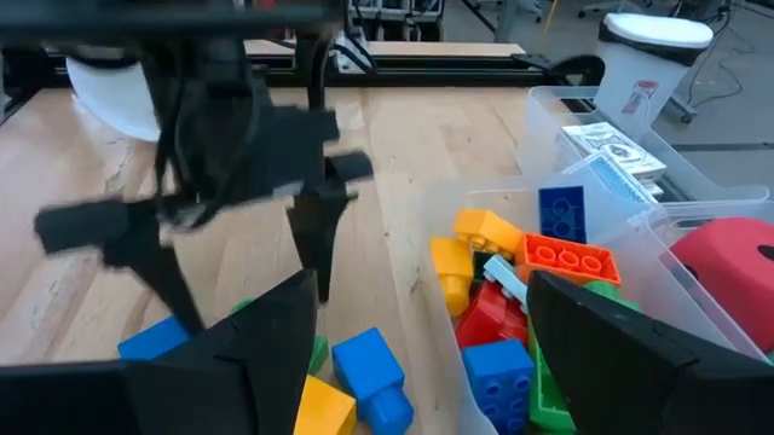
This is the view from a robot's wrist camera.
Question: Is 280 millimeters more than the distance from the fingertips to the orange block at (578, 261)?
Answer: yes

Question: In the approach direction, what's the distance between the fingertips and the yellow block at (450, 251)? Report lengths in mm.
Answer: around 170 millimeters

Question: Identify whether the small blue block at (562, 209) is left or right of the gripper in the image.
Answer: right

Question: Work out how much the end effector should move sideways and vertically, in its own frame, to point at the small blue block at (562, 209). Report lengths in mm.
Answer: 122 millimeters to the right / 43 millimeters down

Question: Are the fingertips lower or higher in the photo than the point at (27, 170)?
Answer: lower

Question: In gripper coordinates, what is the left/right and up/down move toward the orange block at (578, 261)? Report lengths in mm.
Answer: 121 millimeters to the right / 68 millimeters down

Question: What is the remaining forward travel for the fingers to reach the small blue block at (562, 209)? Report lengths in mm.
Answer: around 188 millimeters

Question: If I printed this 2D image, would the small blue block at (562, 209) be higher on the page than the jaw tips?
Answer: yes

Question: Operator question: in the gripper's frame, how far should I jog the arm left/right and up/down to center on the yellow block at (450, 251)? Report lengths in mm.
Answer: 34 millimeters to the right / 70 millimeters down

